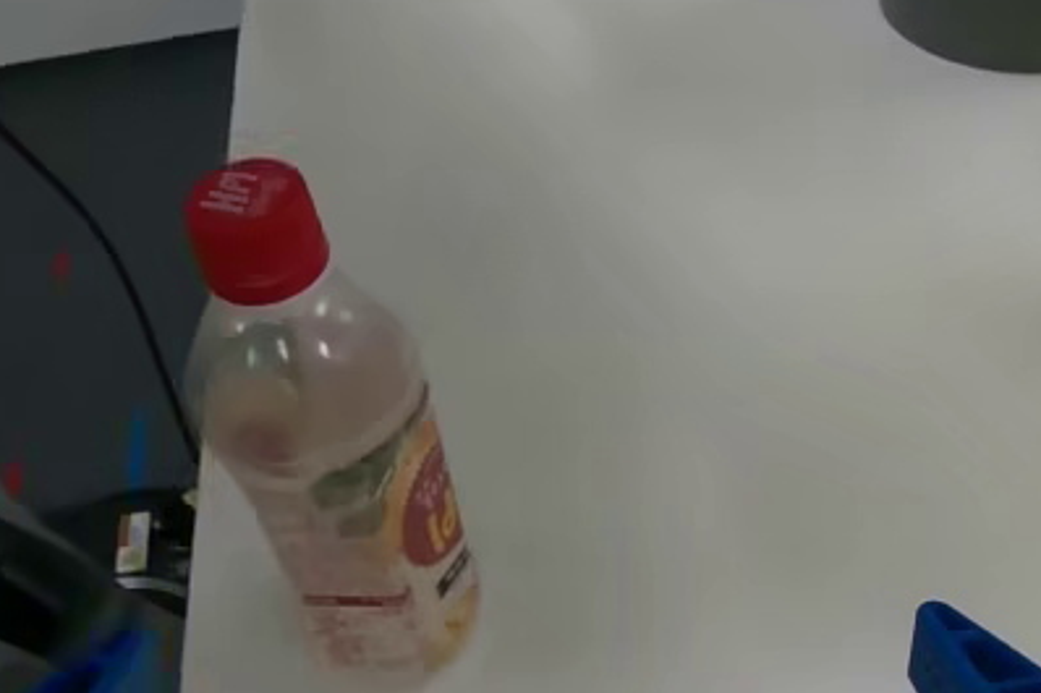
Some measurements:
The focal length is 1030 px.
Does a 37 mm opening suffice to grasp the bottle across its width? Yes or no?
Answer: No
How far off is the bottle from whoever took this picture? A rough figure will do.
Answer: About 271 mm
